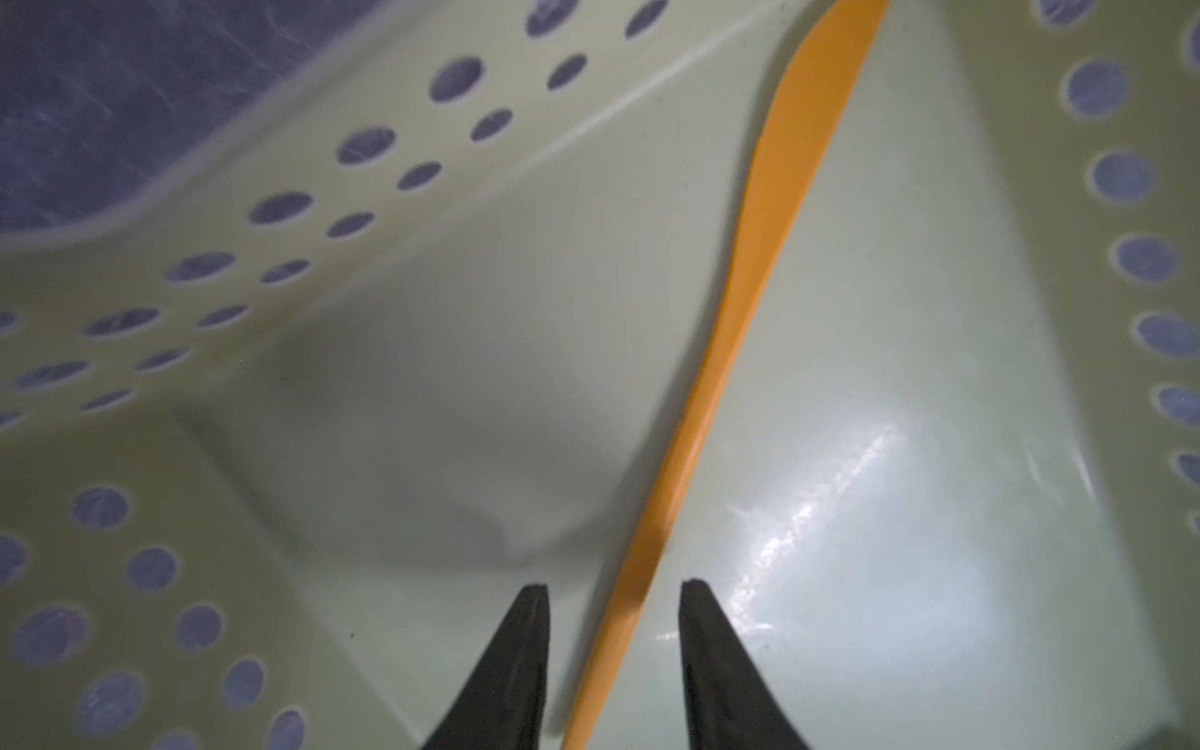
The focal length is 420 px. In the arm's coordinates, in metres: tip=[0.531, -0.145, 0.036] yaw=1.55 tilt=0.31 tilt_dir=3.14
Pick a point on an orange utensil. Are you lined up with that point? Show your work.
Orange utensil: at (814, 89)
Where the gripper would land: (604, 571)
Gap right in the picture ≈ 0.043 m
Gap up in the picture ≈ 0.103 m
Picture right, in the arm's axes = (cos(yaw), sin(yaw)) = (cos(1.55), sin(1.55)) = (0.021, 1.000)
Picture up, in the arm's axes = (-sin(yaw), cos(yaw)) = (-1.000, 0.021)
Move = gap right · picture right + gap up · picture up = 0.043 · (0.021, 1.000) + 0.103 · (-1.000, 0.021) = (-0.102, 0.045) m
New position = tip + move = (0.531, -0.145) + (-0.102, 0.045) = (0.429, -0.100) m
Distance to move = √((-0.102)² + 0.045²) = 0.111 m
Lined up (within 0.02 m)? 0.111 ≥ 0.02, so no
